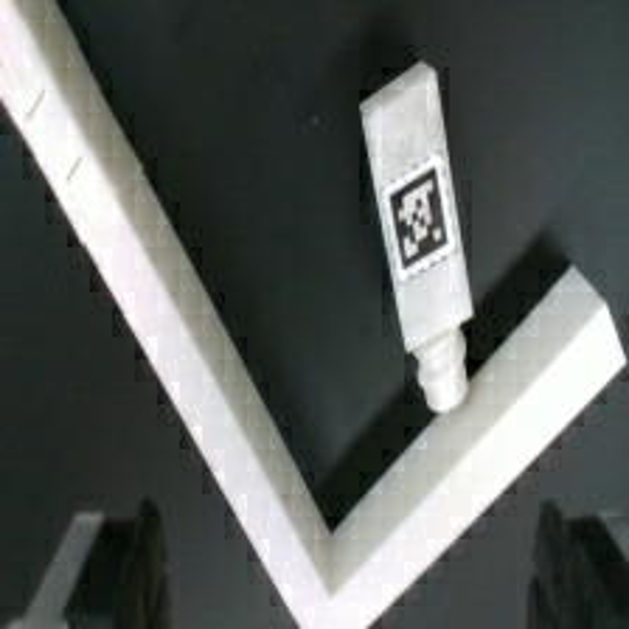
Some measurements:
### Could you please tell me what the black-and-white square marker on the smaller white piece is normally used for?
It is normally used to help a camera identify an object and track its position.

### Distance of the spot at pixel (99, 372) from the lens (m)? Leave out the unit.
0.238

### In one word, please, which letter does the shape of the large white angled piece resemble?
V

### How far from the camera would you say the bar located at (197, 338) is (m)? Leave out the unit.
0.205

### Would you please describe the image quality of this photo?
Low resolution, with blocky compression artifacts

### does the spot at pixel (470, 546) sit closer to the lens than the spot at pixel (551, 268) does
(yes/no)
No

